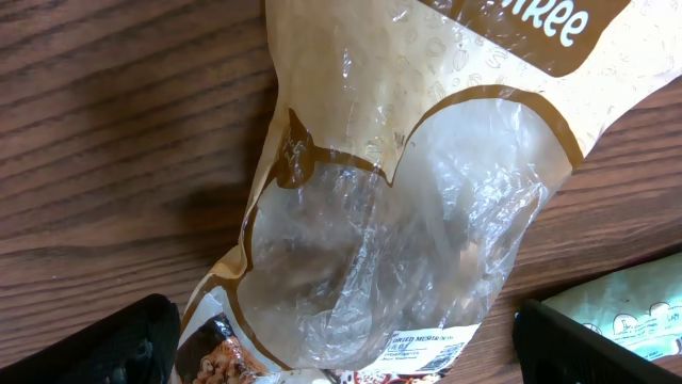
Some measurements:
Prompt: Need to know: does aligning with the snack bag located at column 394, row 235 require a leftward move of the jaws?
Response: No.

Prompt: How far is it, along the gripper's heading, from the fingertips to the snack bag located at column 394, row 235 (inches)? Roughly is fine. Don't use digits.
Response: One inch.

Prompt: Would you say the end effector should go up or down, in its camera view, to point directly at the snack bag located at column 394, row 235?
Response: Up.

